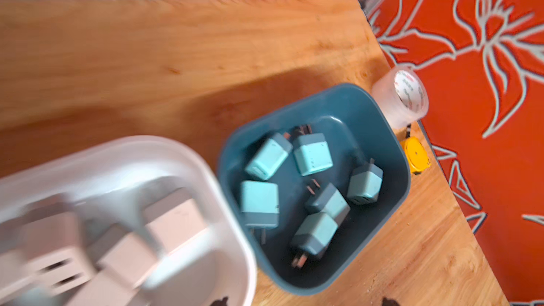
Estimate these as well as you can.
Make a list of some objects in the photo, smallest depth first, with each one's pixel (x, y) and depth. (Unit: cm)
1. dark blue plastic bin: [356, 131]; 38.2 cm
2. yellow tape measure: [419, 161]; 43.8 cm
3. clear tape roll: [401, 96]; 44.4 cm

